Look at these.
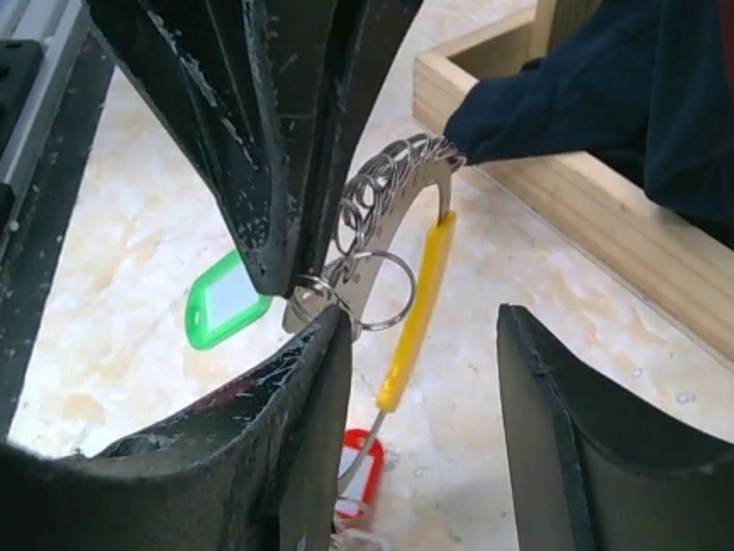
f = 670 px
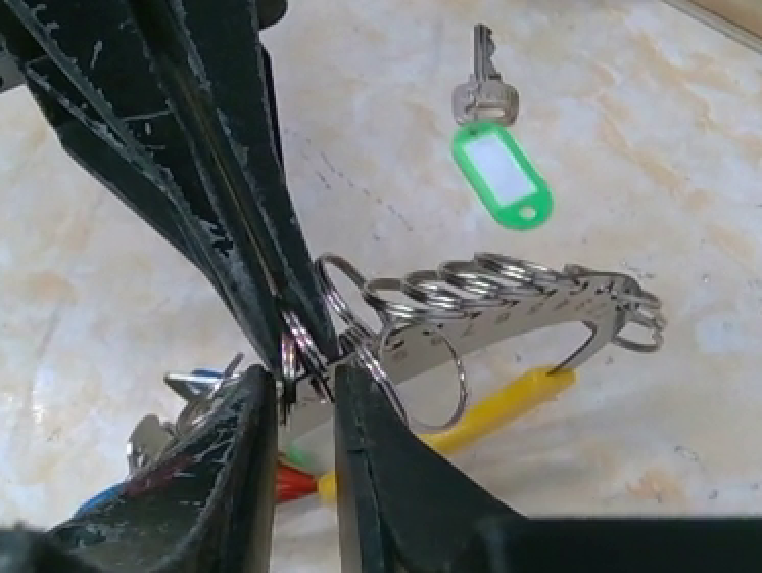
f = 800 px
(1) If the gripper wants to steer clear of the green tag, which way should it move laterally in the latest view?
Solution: left
